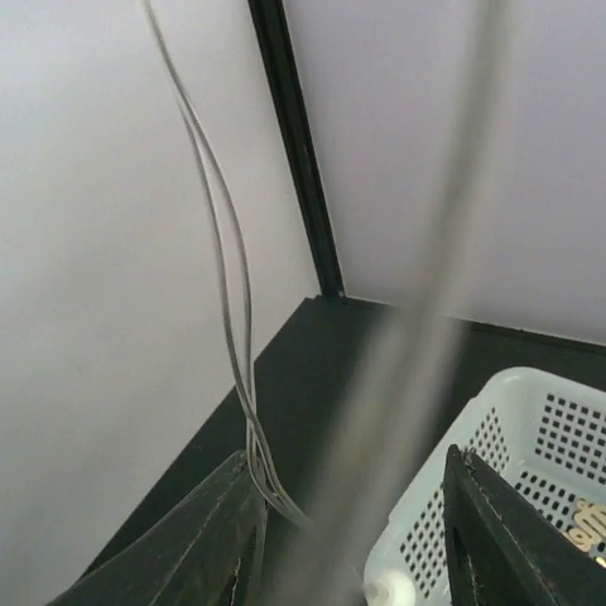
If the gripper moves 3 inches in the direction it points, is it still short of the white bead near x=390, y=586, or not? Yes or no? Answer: Yes
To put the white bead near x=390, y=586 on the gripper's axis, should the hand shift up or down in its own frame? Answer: Down
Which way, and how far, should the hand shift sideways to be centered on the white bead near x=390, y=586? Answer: Right by 2.4 centimetres
